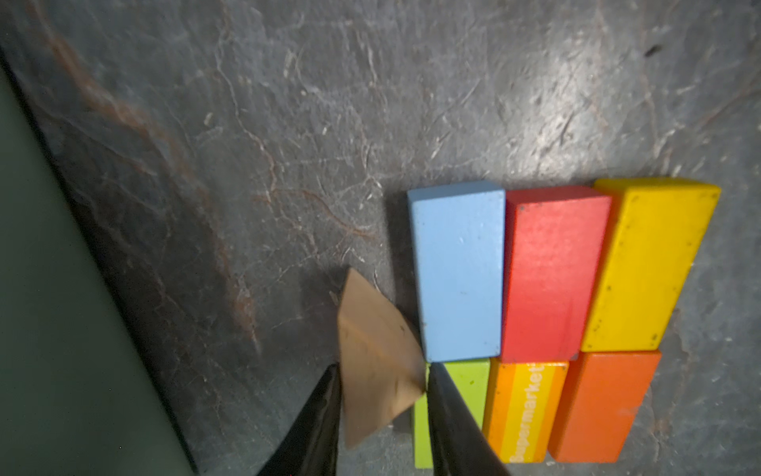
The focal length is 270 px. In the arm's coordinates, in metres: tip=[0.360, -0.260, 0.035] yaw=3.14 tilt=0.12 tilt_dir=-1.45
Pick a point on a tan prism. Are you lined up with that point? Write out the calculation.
Tan prism: pixel (370, 329)
Where the gripper would land: (384, 380)
Offset right in the picture ≈ -0.005 m
Offset up in the picture ≈ 0.018 m
Picture right, in the arm's axes = (cos(yaw), sin(yaw)) = (cos(3.14), sin(3.14)) = (-1.000, 0.002)
Picture up, in the arm's axes = (-sin(yaw), cos(yaw)) = (-0.002, -1.000)
Move = offset right × picture right + offset up × picture up = -0.005 × (-1.000, 0.002) + 0.018 × (-0.002, -1.000) = (0.005, -0.018) m
Target = tip + move = (0.360, -0.260) + (0.005, -0.018) = (0.365, -0.278) m
Length of the move = √(0.005² + (-0.018)²) = 0.019 m
Lined up (within 0.02 m)? 0.019 < 0.02, so yes
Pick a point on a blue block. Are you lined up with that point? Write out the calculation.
Blue block: pixel (456, 267)
Where the gripper would land: (384, 380)
Offset right in the picture ≈ 0.024 m
Offset up in the picture ≈ 0.039 m
Picture right, in the arm's axes = (cos(yaw), sin(yaw)) = (cos(3.14), sin(3.14)) = (-1.000, 0.002)
Picture up, in the arm's axes = (-sin(yaw), cos(yaw)) = (-0.002, -1.000)
Move = offset right × picture right + offset up × picture up = 0.024 × (-1.000, 0.002) + 0.039 × (-0.002, -1.000) = (-0.024, -0.039) m
Target = tip + move = (0.360, -0.260) + (-0.024, -0.039) = (0.336, -0.299) m
Length of the move = √((-0.024)² + (-0.039)²) = 0.046 m
Lined up (within 0.02 m)? 0.046 ≥ 0.02, so no
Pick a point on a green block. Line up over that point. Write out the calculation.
Green block: pixel (469, 382)
Where the gripper would land: (384, 380)
Offset right in the picture ≈ 0.033 m
Offset up in the picture ≈ -0.010 m
Picture right, in the arm's axes = (cos(yaw), sin(yaw)) = (cos(3.14), sin(3.14)) = (-1.000, 0.002)
Picture up, in the arm's axes = (-sin(yaw), cos(yaw)) = (-0.002, -1.000)
Move = offset right × picture right + offset up × picture up = 0.033 × (-1.000, 0.002) + (-0.010) × (-0.002, -1.000) = (-0.033, 0.010) m
Target = tip + move = (0.360, -0.260) + (-0.033, 0.010) = (0.327, -0.250) m
Length of the move = √((-0.033)² + 0.010²) = 0.034 m
Already lined up (within 0.02 m)? 0.034 ≥ 0.02, so no
